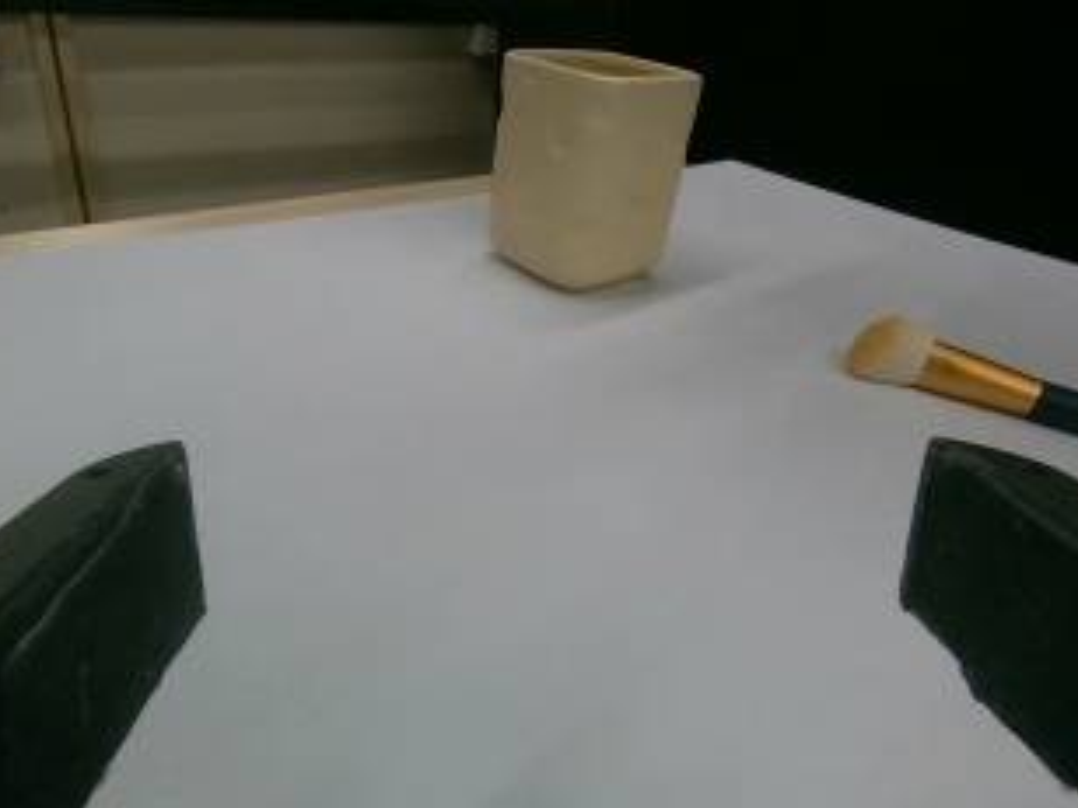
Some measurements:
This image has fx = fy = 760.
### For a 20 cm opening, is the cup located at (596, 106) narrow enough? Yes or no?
yes

